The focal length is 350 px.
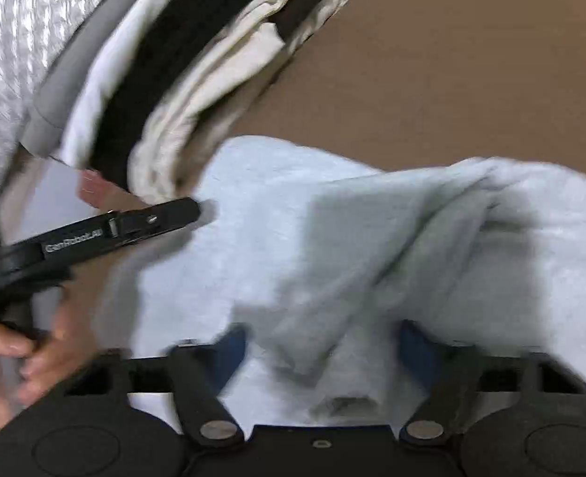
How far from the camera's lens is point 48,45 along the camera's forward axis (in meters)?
0.555

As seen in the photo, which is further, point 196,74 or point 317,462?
point 196,74

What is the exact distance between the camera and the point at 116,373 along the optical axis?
0.074 meters

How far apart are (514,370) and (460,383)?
0.018 m

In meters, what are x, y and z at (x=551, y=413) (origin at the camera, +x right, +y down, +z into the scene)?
(0.049, 0.033, 0.047)

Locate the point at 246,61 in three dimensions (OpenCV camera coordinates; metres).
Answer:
(-0.041, -0.149, 0.269)

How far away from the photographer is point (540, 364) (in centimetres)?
7.1

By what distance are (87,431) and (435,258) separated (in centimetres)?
13.1

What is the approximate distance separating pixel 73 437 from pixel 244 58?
0.291 m

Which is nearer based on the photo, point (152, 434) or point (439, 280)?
point (152, 434)

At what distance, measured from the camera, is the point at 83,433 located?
48 millimetres

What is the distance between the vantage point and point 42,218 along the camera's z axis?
2.482 ft

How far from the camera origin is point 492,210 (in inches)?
5.09

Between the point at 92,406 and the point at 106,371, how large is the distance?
20 mm

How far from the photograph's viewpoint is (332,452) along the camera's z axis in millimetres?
51

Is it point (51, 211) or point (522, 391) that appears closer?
point (522, 391)

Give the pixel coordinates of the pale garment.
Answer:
[335, 225]

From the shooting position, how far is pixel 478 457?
4.3cm
